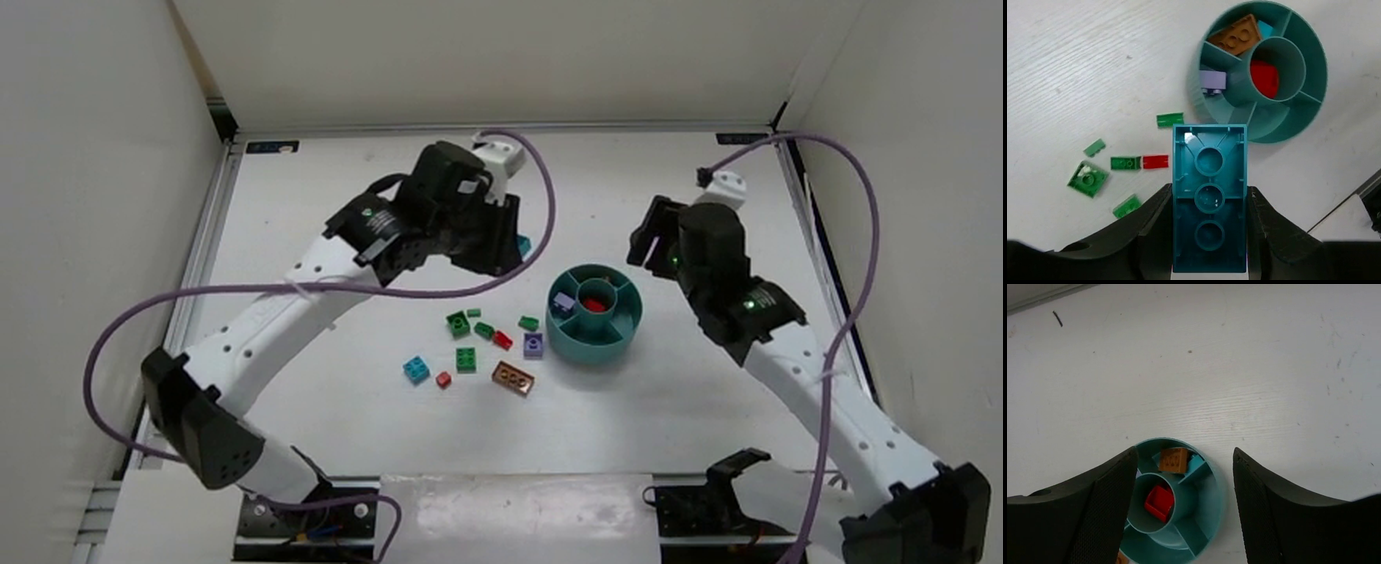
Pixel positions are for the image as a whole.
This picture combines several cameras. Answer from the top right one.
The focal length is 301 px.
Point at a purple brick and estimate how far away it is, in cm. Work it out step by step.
Location: (1213, 80)
Endpoints: (1213, 70), (1213, 91)
Apparent size = 91 - 70 = 21 px
Actual size ≈ 2.3 cm
Depth = focal length × actual size / apparent size = 301 × 2.3 / 21 = 33.0 cm
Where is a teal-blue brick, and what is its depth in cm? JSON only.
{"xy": [1210, 171], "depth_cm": 13.1}
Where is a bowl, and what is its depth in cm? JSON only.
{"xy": [1317, 57], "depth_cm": 33.8}
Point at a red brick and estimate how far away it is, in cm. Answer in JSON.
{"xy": [1265, 78], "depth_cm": 32.6}
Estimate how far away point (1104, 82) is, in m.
0.357
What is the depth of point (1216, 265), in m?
0.127
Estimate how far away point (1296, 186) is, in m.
0.443
